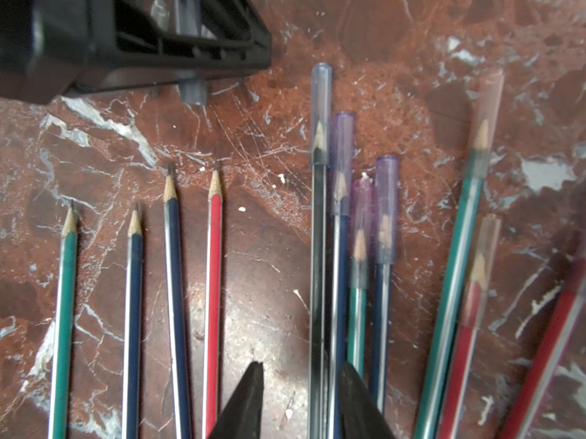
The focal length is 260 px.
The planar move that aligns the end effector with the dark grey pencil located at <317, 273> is 0.8 centimeters right and 1.5 centimeters up.
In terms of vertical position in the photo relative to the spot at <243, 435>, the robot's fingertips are further up.
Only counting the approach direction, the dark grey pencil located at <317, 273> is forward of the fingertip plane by 3.7 centimeters.
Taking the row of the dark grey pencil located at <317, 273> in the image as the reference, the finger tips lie below it.
